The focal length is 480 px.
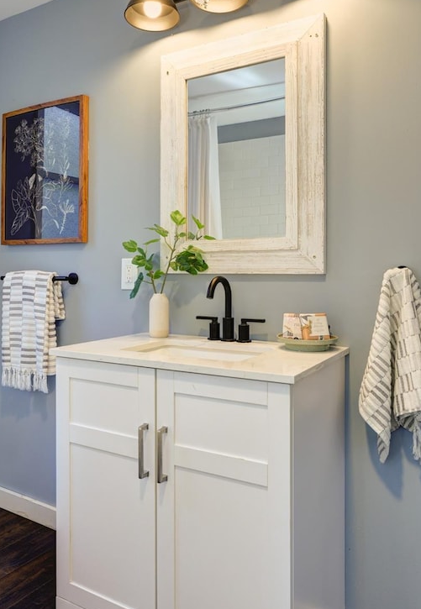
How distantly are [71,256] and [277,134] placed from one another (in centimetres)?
108

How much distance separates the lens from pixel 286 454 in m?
1.16

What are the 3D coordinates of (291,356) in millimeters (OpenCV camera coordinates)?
(233, 150, 1406)

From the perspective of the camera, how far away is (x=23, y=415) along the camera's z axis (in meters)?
2.37

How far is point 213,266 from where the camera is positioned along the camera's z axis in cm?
179

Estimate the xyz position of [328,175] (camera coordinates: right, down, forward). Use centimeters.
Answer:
(39, -43, 158)

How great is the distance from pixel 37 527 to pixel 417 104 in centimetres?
233

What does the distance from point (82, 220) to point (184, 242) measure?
54 centimetres

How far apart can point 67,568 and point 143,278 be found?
1.03 metres

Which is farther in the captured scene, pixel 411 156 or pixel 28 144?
pixel 28 144

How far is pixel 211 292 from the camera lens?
1.61m

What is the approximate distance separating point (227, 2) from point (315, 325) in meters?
1.17

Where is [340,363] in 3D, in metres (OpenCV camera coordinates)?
(0.41, 0.18, 1.52)

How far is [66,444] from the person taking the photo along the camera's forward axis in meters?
1.53

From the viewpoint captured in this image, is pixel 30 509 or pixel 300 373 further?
pixel 30 509

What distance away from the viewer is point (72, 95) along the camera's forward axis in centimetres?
213

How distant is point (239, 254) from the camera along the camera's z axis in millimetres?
1733

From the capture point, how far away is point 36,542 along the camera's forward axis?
213 cm

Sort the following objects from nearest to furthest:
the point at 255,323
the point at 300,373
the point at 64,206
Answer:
1. the point at 300,373
2. the point at 255,323
3. the point at 64,206

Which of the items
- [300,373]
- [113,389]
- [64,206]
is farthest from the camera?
[64,206]

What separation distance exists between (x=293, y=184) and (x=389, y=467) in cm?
95

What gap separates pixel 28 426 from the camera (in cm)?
236

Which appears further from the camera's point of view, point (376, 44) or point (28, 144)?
point (28, 144)
